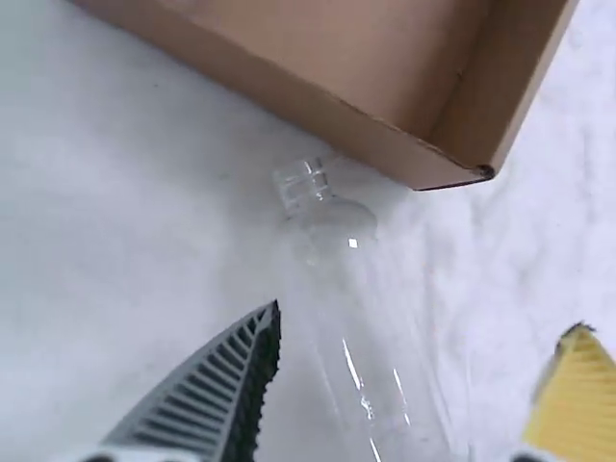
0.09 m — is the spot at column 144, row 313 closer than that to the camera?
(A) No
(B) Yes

(A) No

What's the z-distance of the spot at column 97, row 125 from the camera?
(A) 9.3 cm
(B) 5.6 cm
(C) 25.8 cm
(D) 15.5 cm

(D) 15.5 cm

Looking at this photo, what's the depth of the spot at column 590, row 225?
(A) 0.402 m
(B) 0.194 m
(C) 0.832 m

(B) 0.194 m

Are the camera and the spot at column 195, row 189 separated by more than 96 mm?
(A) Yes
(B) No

(A) Yes

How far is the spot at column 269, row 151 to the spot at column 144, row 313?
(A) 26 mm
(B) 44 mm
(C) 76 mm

(C) 76 mm

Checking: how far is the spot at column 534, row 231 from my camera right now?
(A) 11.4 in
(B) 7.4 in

(B) 7.4 in

